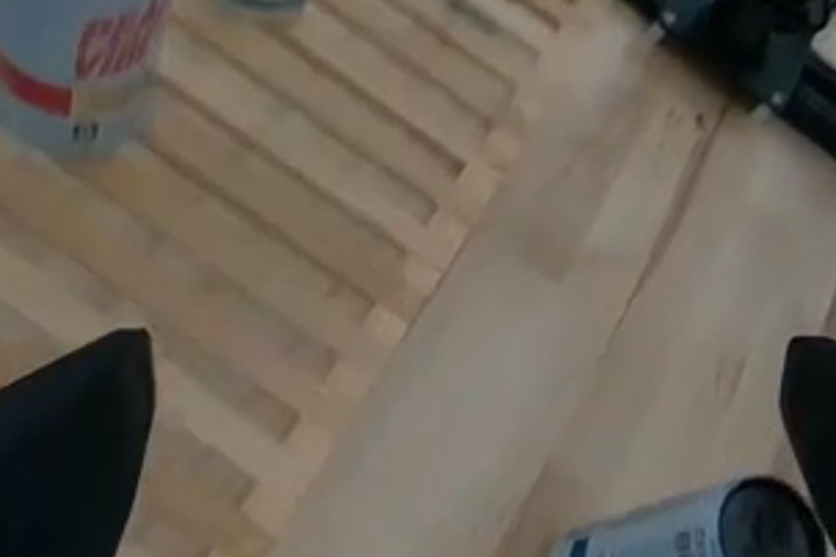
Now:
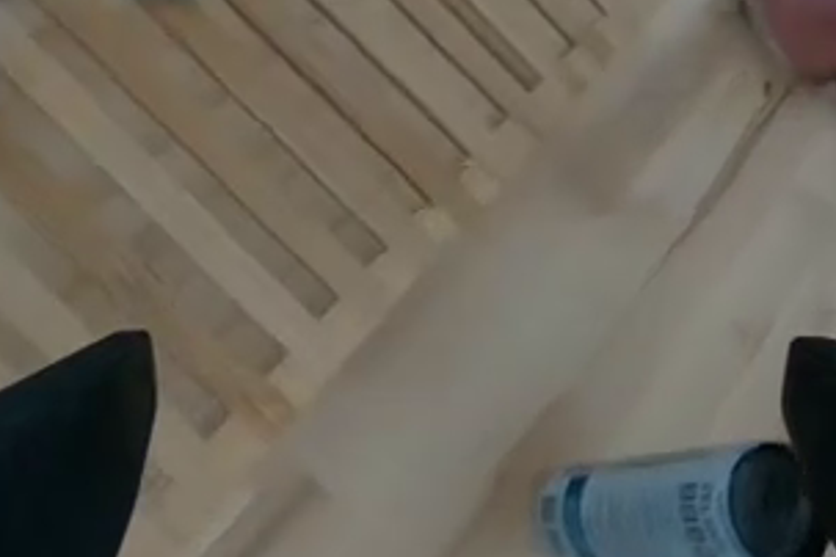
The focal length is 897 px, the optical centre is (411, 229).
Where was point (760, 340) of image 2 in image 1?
[737, 367]
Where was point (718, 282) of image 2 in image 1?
[686, 318]
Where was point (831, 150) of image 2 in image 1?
[772, 168]
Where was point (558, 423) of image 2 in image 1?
[553, 487]
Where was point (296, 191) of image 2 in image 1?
[243, 318]
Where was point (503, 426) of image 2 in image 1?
[498, 501]
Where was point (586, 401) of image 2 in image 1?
[576, 460]
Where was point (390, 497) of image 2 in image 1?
out of view
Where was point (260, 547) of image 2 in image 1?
out of view
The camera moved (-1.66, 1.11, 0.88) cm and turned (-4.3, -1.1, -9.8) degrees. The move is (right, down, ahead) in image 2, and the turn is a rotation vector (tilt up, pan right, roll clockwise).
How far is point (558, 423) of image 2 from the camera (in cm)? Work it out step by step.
In image 1: (553, 487)
Lens distortion: small
With the camera's turn undone = (553, 487) rotated by (4.3, 1.1, 9.8) degrees = (528, 438)
Disparity in x = 528 - 558 = -30 px
Pixels from centre = 528 - 411 = 117 px
Depth = (focal length · move right - pixels from centre · move ahead) / disparity = (897 · (-1.66) - 117 · 0.88) / (-30) = (-1489.02 - 102.96) / (-30) = -1591.98 / (-30) = 53.1 cm
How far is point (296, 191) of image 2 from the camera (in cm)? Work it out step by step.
In image 1: (243, 318)
Lens distortion: small
With the camera's turn undone = (243, 318) rotated by (4.3, 1.1, 9.8) degrees = (254, 222)
Disparity in x = 254 - 296 = -42 px
Pixels from centre = 254 - 411 = -157 px
Depth = (focal length · move right - pixels from centre · move ahead) / disparity = (897 · (-1.66) - (-157) · 0.88) / (-42) = (-1489.02 - (-138.16)) / (-42) = -1350.86 / (-42) = 32.2 cm
